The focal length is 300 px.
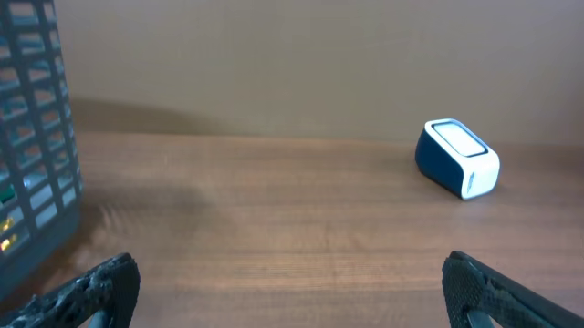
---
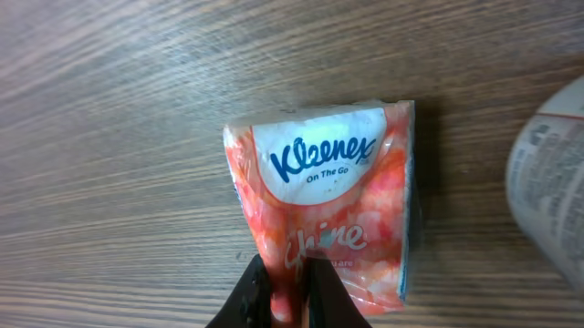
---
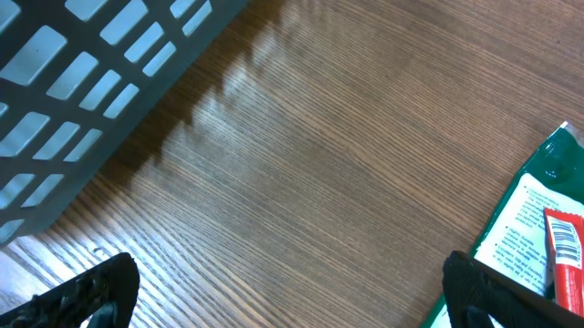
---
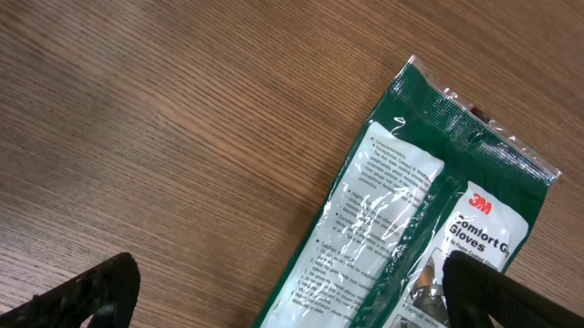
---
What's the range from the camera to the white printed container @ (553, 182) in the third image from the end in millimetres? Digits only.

66

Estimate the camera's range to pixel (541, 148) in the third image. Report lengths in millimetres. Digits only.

219

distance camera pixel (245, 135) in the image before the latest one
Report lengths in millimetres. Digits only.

237

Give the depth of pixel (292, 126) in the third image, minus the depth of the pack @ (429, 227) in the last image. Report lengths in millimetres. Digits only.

56

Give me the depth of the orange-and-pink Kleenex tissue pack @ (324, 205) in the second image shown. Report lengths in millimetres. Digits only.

84

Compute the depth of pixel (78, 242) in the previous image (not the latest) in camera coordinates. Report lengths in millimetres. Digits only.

229

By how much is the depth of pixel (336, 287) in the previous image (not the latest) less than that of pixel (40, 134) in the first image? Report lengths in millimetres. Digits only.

53

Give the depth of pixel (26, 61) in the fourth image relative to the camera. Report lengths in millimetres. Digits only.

152

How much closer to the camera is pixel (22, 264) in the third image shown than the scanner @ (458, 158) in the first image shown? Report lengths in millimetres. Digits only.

220

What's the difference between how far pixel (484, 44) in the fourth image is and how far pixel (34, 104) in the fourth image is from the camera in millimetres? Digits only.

48

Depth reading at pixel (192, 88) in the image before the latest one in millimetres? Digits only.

244

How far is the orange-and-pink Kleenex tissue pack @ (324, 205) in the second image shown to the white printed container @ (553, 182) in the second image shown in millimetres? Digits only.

53

